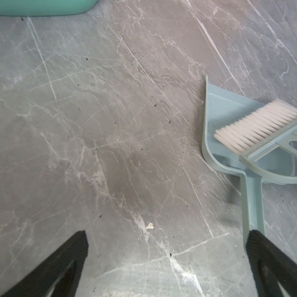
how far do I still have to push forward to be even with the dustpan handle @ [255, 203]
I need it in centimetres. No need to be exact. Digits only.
7

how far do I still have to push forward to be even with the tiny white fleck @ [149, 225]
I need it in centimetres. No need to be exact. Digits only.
6

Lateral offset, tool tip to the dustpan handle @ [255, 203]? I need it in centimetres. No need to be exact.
right: 9

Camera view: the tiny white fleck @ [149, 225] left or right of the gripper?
left

